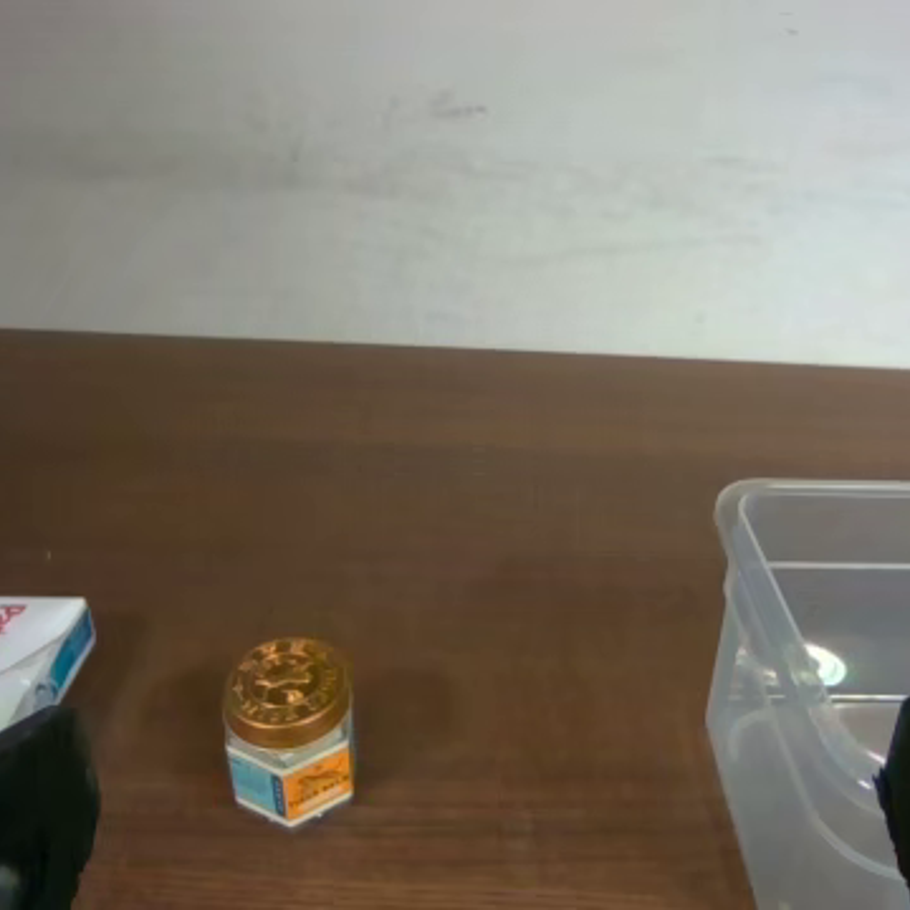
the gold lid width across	3.9 cm
